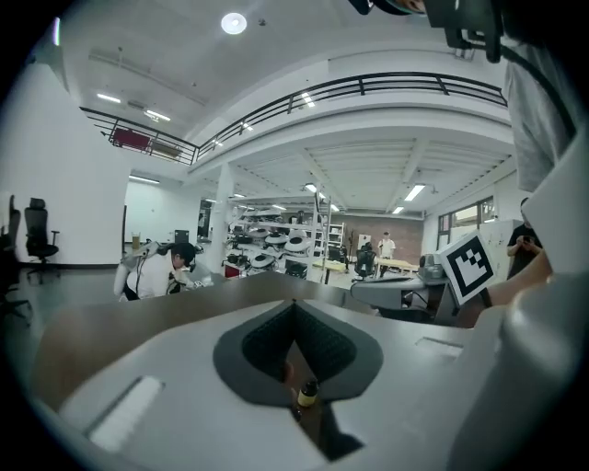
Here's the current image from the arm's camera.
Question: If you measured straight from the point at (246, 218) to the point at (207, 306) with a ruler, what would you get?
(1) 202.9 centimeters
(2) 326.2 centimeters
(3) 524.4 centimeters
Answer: (1) 202.9 centimeters

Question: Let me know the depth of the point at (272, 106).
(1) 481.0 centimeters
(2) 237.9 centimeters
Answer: (2) 237.9 centimeters

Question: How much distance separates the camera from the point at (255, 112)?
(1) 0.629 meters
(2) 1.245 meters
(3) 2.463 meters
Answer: (3) 2.463 meters

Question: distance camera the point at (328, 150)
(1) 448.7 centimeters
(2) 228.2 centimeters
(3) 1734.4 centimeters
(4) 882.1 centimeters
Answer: (2) 228.2 centimeters

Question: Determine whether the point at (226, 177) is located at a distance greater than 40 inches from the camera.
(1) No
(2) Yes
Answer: (2) Yes

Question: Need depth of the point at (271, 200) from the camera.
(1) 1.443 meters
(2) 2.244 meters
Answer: (2) 2.244 meters

